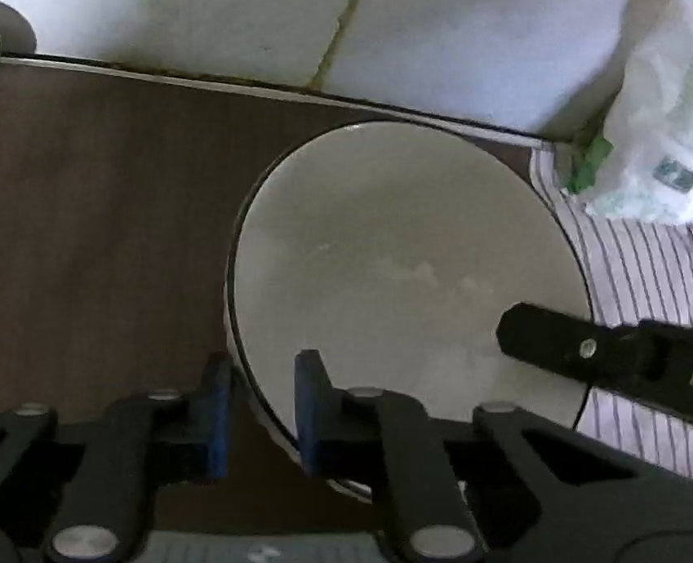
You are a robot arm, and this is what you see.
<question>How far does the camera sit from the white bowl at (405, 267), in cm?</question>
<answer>20.9</answer>
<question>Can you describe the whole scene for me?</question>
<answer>A round, off-white object with a dark rim sits on a brown surface, with black gripper parts in front of it and another black part reaching in from the right. On the right there is a striped cloth and a whitish plastic bag with some green on it. Behind everything is a pale surface with a stained seam running through it.</answer>
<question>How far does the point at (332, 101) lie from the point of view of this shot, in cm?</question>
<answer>27.0</answer>
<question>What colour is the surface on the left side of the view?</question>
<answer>It is dark brown.</answer>
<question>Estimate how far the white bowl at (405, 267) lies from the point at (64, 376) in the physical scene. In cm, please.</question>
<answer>12.4</answer>
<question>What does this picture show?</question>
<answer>It shows your gripper over a round, pale object with a dark rim, resting on a brown surface with a striped cloth and a plastic bag nearby.</answer>
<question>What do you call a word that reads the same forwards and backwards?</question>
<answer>A palindrome</answer>
